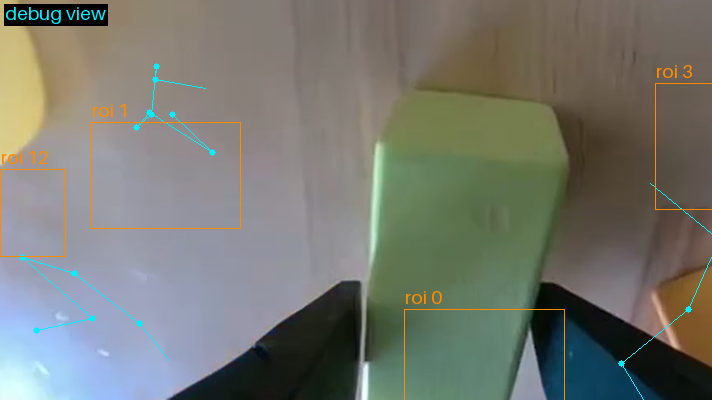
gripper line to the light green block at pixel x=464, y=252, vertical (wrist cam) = 21 millimetres up
